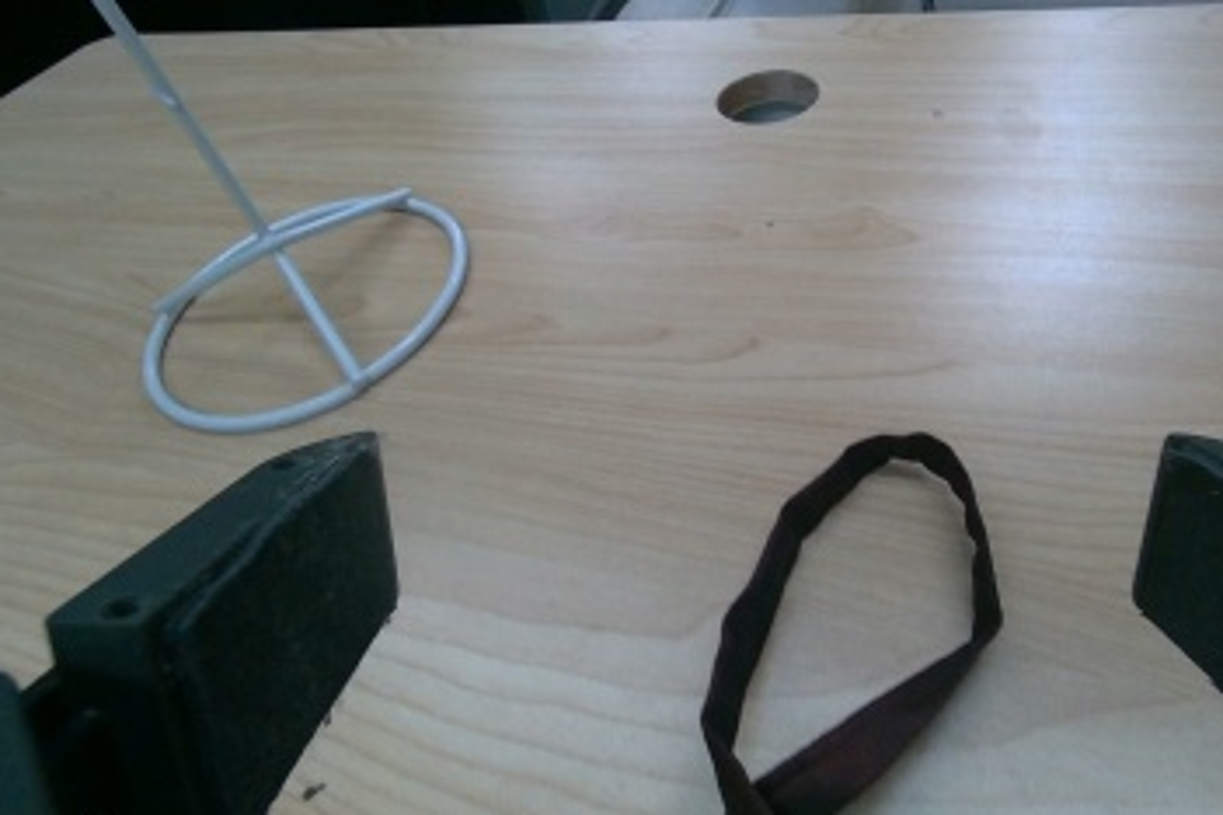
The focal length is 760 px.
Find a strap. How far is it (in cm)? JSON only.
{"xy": [803, 788], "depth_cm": 16.8}
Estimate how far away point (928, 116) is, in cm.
32.9
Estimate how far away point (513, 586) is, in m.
0.22
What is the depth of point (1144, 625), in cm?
18.2
